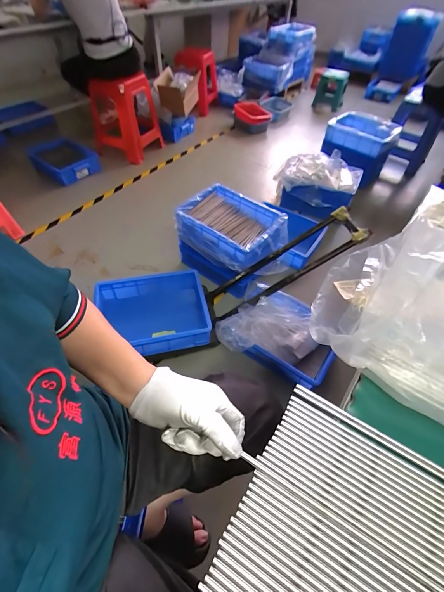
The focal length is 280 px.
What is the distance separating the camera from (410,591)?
22.7cm

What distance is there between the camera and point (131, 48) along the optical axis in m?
1.441

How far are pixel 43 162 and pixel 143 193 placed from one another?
0.543 m

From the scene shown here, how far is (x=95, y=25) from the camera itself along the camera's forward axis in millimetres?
1198

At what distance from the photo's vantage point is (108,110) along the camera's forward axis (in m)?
1.651

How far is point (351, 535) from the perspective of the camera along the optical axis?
0.808 ft

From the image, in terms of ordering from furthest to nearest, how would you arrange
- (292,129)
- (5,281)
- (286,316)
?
(292,129)
(286,316)
(5,281)

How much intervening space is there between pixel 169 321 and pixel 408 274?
0.969 meters

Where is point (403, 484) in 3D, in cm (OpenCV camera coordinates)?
(17.5, 18.1, 27.2)

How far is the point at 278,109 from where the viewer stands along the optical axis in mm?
2106

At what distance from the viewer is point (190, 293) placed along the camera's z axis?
1.151m

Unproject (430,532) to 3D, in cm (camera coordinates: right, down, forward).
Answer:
(18.5, 21.0, 25.1)

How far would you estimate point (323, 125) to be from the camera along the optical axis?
2101 millimetres

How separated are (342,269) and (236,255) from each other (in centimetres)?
71.0

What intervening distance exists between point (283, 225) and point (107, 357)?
1.045m

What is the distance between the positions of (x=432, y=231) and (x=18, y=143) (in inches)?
85.16

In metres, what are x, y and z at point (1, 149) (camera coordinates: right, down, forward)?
(-1.433, -0.954, 1.836)

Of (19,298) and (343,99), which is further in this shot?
(343,99)

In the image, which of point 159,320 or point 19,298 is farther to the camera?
point 159,320

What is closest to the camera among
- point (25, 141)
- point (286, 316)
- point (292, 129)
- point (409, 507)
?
point (409, 507)

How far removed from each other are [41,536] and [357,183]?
171.5 cm

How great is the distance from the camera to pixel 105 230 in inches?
62.48
